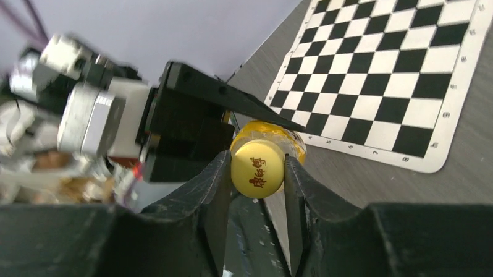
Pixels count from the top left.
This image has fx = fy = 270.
<question>distance left right from fingers to the yellow-orange plastic bottle located at [249, 166]? (in inches)</question>
<answer>0.1 inches left, approximately.</answer>
<question>The chessboard located at [372, 82]: still ahead of the fingertips after they advance 20 inches in the direction they face? Yes or no?</question>
<answer>no</answer>
<question>Is the chessboard located at [372, 82] located on the left relative to the gripper in this image? Yes or no?</question>
<answer>no</answer>
